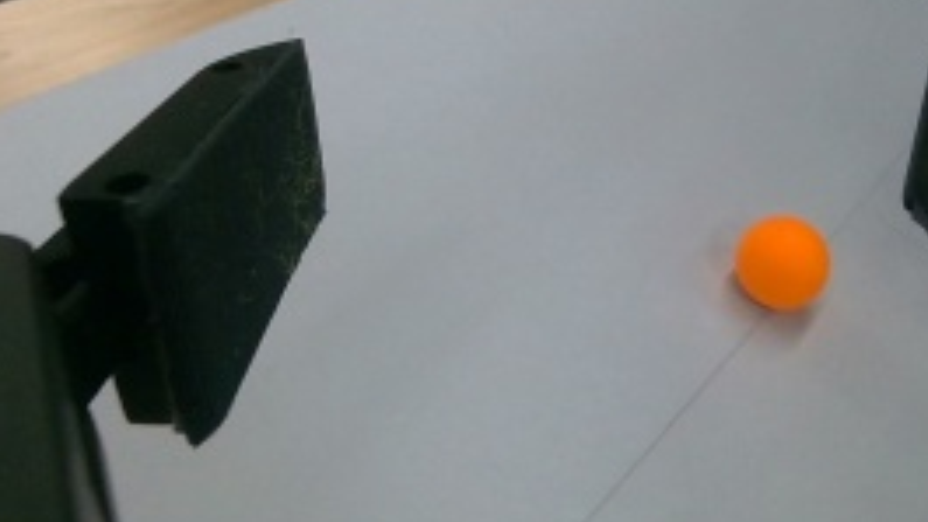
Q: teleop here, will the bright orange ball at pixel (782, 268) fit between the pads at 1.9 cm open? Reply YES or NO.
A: NO.
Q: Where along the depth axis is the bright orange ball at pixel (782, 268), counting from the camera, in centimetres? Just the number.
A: 31.7
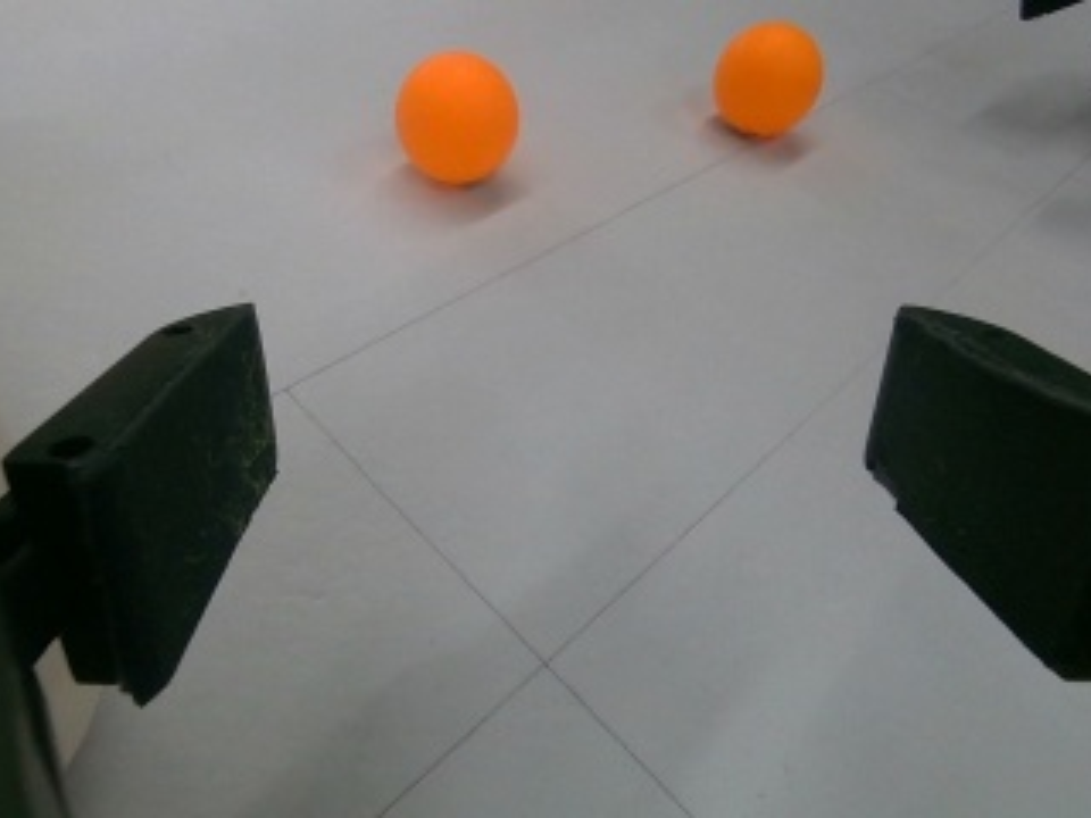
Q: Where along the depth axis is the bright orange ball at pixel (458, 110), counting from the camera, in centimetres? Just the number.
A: 22.3
